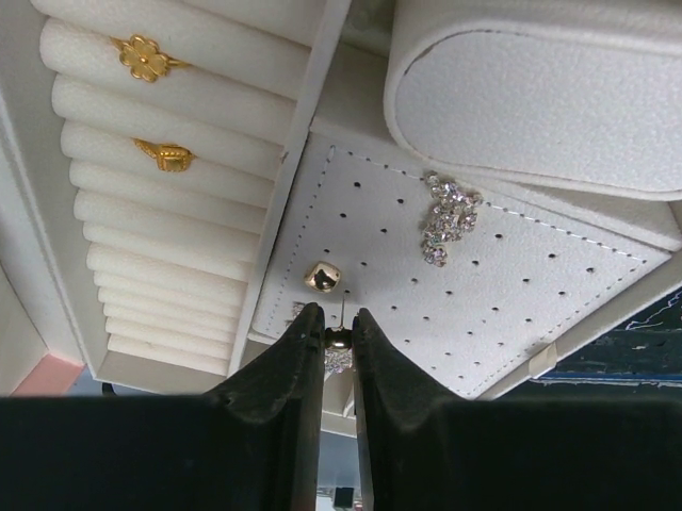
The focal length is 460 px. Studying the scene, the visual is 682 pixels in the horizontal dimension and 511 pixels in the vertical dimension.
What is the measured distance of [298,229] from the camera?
133 mm

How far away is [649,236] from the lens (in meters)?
0.113

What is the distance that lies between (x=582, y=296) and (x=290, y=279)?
0.293ft

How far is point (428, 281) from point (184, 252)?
0.083 meters

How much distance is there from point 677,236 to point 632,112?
51 millimetres

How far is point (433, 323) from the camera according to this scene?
15.7 cm

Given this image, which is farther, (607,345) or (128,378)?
(607,345)

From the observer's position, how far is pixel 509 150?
0.091 m

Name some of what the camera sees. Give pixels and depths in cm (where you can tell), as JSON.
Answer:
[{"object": "tiny stud", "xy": [336, 341]}, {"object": "perforated panel", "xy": [498, 277], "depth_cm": 13.4}]

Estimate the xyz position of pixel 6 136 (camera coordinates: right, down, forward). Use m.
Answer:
(-0.079, -0.028, 0.108)

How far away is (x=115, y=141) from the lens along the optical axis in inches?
4.89

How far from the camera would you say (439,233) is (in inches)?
4.79

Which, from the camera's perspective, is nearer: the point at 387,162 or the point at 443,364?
the point at 387,162

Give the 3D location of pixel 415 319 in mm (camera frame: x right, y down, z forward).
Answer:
(25, 22, 157)

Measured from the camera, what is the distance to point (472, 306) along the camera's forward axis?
146mm

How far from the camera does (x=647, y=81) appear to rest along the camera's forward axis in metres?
0.076

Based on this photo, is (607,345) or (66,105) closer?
(66,105)

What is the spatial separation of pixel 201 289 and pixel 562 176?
0.128 m
